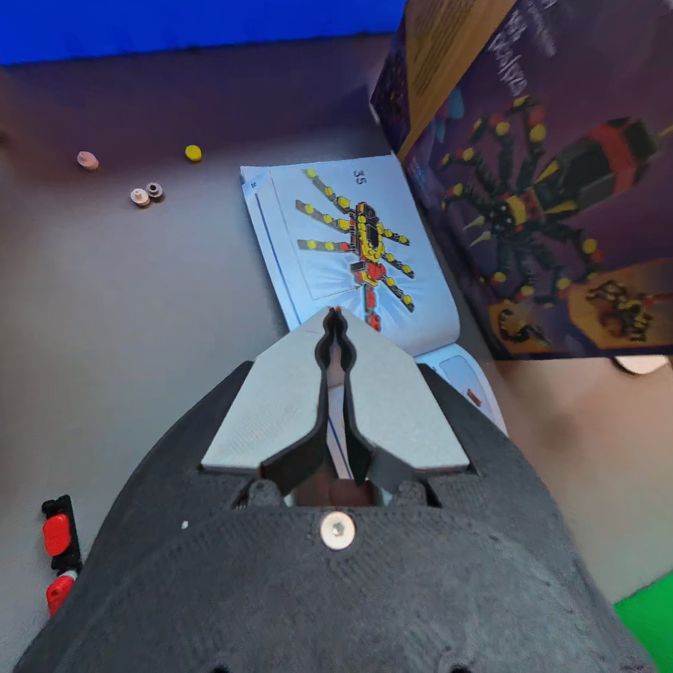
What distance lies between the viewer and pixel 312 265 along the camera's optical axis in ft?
0.527

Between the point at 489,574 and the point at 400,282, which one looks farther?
the point at 400,282

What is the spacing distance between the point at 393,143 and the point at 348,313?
0.456 feet

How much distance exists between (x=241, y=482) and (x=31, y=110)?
0.712 ft

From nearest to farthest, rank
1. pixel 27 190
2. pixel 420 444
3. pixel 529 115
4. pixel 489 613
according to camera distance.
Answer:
pixel 489 613 → pixel 420 444 → pixel 529 115 → pixel 27 190

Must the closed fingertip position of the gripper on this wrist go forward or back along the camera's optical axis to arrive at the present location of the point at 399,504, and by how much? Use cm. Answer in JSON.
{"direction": "back", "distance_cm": 9.6}

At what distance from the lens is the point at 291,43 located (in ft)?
0.607

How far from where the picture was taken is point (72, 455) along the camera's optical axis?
132 mm

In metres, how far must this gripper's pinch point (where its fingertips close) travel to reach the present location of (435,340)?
0.068

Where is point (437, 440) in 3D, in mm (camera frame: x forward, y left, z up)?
(71, -25, -26)

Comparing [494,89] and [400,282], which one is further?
[400,282]

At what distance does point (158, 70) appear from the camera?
162mm

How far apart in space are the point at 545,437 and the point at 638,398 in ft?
0.319

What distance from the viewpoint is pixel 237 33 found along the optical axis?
0.168 metres

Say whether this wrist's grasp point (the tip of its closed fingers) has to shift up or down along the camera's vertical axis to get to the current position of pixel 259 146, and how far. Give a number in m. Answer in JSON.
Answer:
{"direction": "up", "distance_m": 0.102}

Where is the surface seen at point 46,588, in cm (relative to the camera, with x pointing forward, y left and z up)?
(12.4, 12.7, -11.0)

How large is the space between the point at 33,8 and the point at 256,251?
0.137 meters

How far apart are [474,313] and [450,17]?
14.8 centimetres

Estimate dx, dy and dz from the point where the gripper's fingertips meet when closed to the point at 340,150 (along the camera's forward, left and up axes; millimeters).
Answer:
(32, -3, 108)

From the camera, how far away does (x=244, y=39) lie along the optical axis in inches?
6.80

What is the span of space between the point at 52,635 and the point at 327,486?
129 mm

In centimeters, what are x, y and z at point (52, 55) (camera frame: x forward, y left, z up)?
(14.6, 14.7, 14.5)

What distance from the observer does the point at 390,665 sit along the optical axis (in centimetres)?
3.7

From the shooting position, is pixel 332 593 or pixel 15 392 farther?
pixel 15 392

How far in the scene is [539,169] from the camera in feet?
0.391

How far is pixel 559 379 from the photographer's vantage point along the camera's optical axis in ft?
0.675

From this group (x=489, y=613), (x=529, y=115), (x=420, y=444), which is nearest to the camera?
(x=489, y=613)
